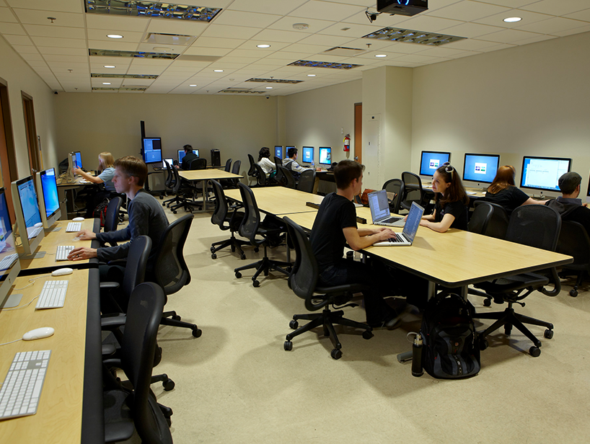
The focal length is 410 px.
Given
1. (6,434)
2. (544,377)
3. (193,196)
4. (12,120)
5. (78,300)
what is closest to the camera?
(6,434)

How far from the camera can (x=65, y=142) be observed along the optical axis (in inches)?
411

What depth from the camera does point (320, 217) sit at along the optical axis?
2771mm

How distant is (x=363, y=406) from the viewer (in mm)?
2230

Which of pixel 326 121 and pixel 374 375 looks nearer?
pixel 374 375

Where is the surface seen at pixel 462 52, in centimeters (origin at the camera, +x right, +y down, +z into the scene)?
(242, -246, 590)

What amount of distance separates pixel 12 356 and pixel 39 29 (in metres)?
4.03

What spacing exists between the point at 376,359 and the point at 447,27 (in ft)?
12.3

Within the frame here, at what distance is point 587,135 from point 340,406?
181 inches

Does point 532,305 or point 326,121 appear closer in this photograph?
point 532,305

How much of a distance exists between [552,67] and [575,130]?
87 cm

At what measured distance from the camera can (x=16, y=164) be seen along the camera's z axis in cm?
514

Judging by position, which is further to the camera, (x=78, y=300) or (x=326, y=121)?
(x=326, y=121)

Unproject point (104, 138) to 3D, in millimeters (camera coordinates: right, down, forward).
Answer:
(-5037, -2218, 10773)

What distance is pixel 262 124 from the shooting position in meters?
12.6

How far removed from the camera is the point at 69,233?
3375 millimetres

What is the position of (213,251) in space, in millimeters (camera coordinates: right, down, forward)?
(-1024, 365, 5105)

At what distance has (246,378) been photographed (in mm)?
2527

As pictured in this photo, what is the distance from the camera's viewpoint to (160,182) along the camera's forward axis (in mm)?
11578

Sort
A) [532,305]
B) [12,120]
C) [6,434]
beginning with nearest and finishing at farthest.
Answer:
1. [6,434]
2. [532,305]
3. [12,120]

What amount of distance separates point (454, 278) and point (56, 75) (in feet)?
25.9

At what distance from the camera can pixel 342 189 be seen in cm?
275

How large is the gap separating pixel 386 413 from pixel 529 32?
4.70 meters
